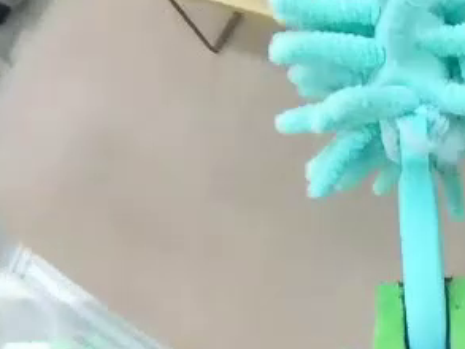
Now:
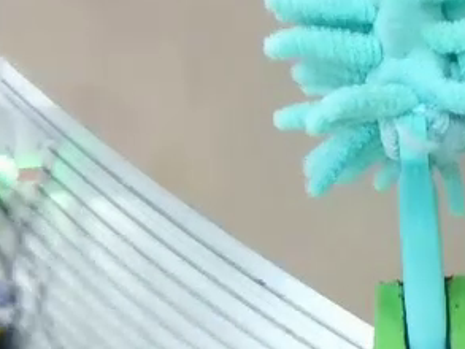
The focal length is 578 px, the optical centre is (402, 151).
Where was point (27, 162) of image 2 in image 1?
[60, 347]
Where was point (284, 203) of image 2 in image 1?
out of view
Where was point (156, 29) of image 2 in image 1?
[177, 243]
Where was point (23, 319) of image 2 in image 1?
out of view
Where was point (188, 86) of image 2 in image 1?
[207, 287]
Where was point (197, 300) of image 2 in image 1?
out of view
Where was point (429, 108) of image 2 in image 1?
moved
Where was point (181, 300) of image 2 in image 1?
out of view
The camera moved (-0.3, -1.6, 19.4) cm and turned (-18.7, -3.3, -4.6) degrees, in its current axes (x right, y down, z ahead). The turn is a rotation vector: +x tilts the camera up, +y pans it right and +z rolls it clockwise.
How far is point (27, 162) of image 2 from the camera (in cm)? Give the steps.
Match in image 1: (60, 347)
Lens distortion: too large to triangulate
Depth by eye ≈ 70.7 cm
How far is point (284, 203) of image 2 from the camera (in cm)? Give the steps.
Match in image 1: out of view, so can't triangulate
Depth by eye ≈ 50.6 cm
